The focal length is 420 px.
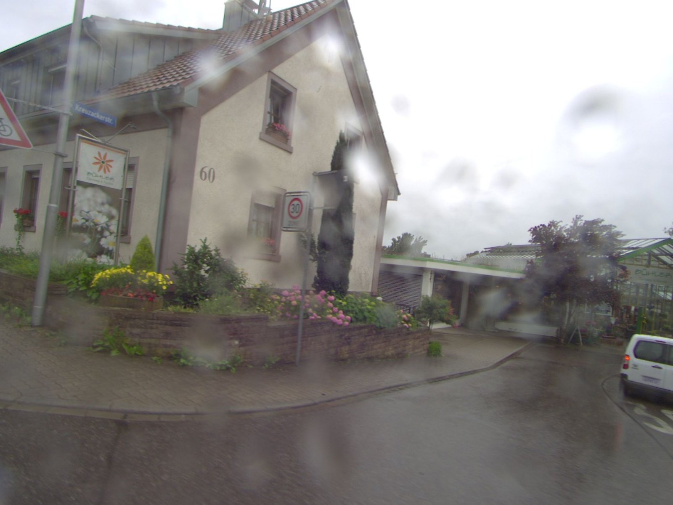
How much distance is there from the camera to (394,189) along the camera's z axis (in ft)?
51.7

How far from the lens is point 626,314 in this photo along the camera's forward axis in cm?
3117

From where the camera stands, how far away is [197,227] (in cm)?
882

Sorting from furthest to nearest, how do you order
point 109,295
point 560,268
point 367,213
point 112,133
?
point 560,268, point 367,213, point 112,133, point 109,295

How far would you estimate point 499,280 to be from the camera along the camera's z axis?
83.9ft

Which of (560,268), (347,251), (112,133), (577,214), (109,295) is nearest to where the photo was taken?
(109,295)

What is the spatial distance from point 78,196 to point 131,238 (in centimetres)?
149

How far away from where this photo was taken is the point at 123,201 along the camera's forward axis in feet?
27.4

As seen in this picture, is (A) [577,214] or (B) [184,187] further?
(A) [577,214]

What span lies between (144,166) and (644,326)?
30.6 meters

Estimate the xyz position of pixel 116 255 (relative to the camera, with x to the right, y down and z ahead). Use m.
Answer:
(-4.35, 0.06, 8.22)

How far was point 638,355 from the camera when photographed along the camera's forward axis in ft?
38.2

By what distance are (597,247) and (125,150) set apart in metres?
23.9

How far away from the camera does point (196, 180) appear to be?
8695 millimetres

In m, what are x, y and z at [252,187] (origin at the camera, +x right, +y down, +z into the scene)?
(-2.03, -1.50, 10.06)

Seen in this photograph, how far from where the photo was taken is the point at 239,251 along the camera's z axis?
9850 mm

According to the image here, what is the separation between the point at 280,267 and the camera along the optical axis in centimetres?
1110

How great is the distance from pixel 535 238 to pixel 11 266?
23.9 metres

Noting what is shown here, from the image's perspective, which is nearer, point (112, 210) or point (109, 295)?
point (109, 295)

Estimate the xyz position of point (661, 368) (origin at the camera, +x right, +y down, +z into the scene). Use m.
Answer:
(8.80, 3.03, 11.15)

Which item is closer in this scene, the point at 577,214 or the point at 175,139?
the point at 175,139

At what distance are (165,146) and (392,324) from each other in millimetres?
6792

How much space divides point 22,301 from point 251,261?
476 cm
